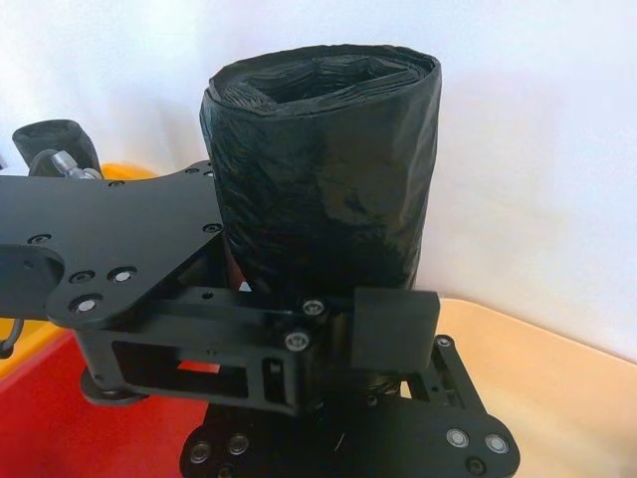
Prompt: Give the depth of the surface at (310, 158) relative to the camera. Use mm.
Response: 79 millimeters.

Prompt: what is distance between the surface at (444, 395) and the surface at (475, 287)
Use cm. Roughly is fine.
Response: 16 centimeters.

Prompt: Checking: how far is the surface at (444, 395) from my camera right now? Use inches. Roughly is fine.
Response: 5 inches.

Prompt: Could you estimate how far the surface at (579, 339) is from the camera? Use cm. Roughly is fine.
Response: 24 centimeters.

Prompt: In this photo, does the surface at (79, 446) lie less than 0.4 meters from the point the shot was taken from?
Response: Yes.

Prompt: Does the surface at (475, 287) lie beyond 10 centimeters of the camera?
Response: Yes.

